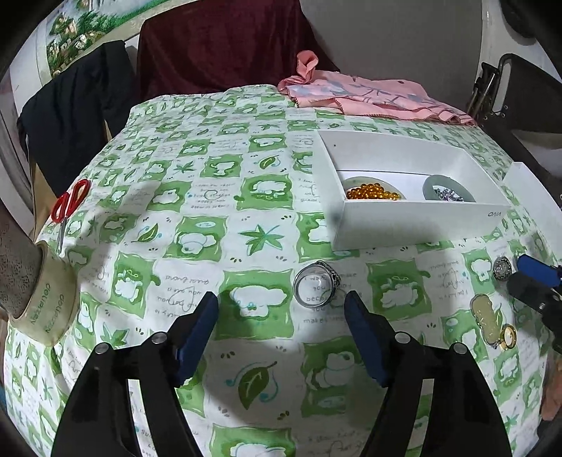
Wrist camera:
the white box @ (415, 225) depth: 12.8cm
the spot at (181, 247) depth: 14.7cm
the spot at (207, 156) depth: 22.7cm
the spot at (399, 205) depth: 11.2cm
